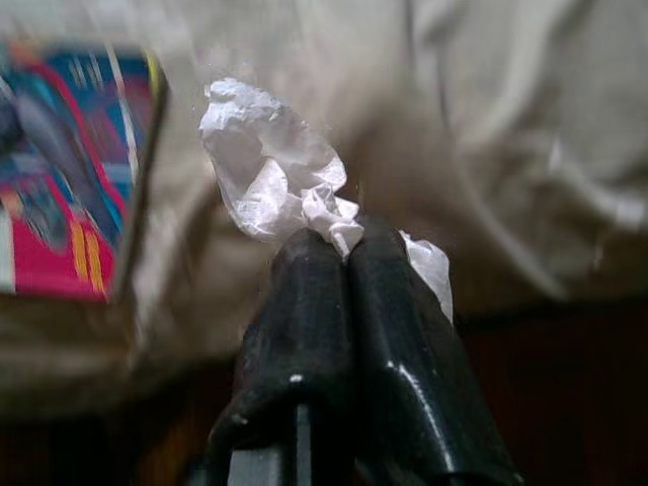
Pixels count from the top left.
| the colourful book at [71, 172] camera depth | 8.2 in. |
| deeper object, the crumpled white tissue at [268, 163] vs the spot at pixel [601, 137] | The spot at pixel [601, 137]. |
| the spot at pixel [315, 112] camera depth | 8.7 in. |
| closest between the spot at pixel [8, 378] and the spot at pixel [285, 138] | The spot at pixel [285, 138]. |
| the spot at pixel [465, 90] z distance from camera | 9.2 in. |
